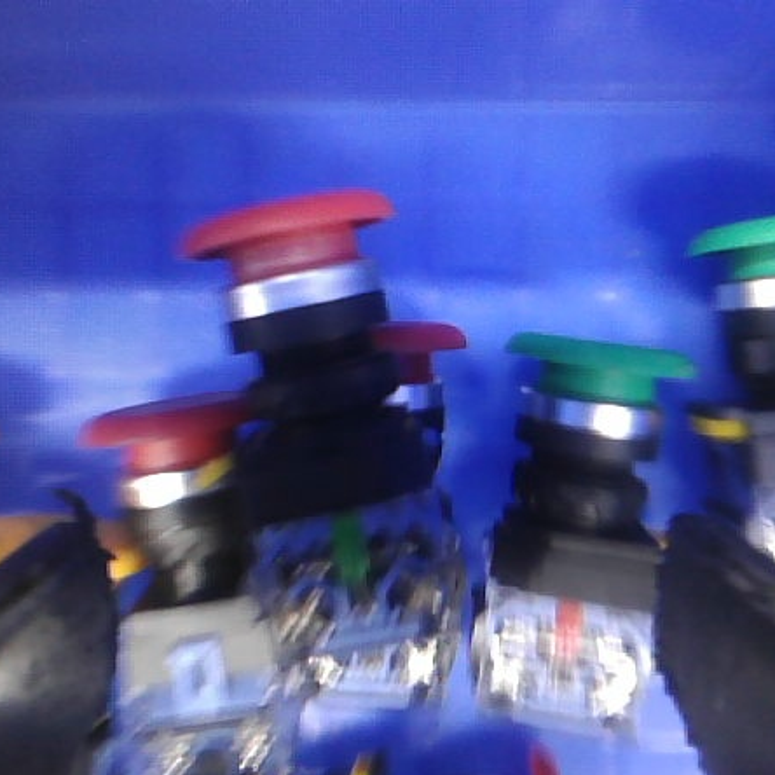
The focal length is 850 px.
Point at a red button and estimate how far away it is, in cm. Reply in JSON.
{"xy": [295, 234], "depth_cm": 13.8}
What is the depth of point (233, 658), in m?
0.17
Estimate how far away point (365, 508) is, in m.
0.14
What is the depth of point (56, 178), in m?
0.20
